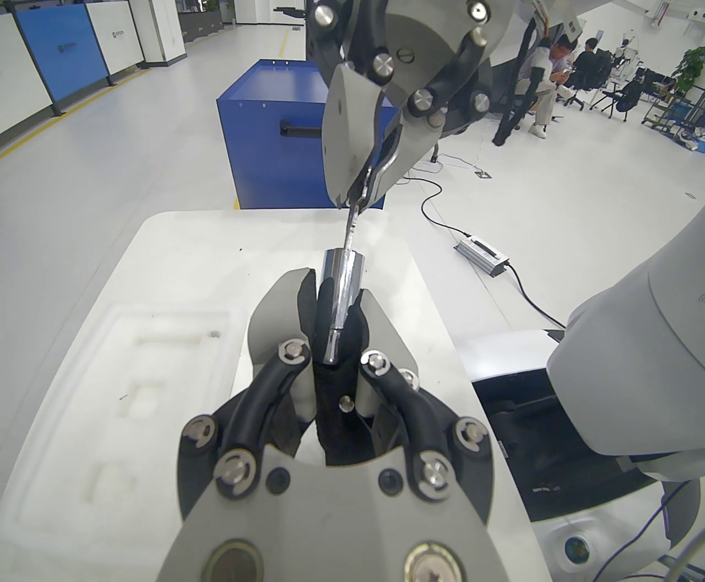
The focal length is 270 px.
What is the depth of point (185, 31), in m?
5.28
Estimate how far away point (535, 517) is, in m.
0.48
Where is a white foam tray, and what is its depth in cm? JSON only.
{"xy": [91, 490], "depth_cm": 24.6}
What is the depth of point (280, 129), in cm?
58.6
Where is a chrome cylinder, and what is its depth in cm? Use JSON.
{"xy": [343, 265], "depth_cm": 11.8}
